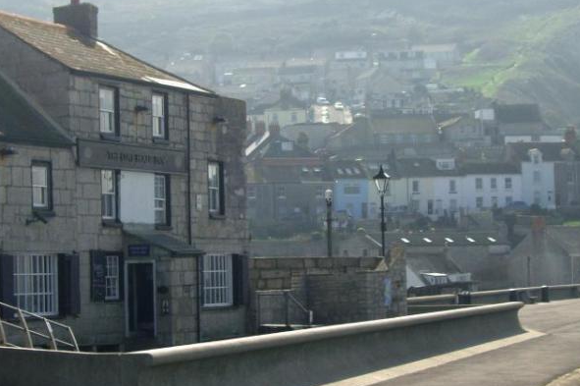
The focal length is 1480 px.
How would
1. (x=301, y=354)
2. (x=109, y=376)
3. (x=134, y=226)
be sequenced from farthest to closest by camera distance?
(x=134, y=226) > (x=301, y=354) > (x=109, y=376)

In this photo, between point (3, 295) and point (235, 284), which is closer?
point (3, 295)

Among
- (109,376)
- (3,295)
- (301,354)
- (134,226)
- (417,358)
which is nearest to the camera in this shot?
(109,376)

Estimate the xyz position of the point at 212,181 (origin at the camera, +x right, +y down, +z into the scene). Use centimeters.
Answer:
(-209, -32, 3981)

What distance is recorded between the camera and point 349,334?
1962cm

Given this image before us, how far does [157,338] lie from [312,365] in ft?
57.4

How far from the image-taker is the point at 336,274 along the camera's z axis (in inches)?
1620

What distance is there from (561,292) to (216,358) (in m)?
46.0

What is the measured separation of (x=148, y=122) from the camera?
3618cm

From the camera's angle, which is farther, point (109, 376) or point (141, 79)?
point (141, 79)

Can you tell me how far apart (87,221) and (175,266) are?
10.6 ft

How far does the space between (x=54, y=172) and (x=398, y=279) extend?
13.6 metres

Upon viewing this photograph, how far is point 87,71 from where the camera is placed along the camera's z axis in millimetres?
33597

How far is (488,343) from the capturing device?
89.7 feet

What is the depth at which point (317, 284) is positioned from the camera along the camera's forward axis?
4115 cm

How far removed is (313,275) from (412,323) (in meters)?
18.2

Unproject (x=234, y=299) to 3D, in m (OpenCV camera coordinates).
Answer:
(-1.50, 2.84, 39.56)

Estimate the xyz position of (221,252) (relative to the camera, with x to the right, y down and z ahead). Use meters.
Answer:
(-1.84, 1.60, 39.56)

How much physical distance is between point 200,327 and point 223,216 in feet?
13.2

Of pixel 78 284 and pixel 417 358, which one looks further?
pixel 78 284

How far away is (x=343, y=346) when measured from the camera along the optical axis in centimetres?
1949

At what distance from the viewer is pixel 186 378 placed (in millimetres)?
14148

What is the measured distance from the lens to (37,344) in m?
29.1
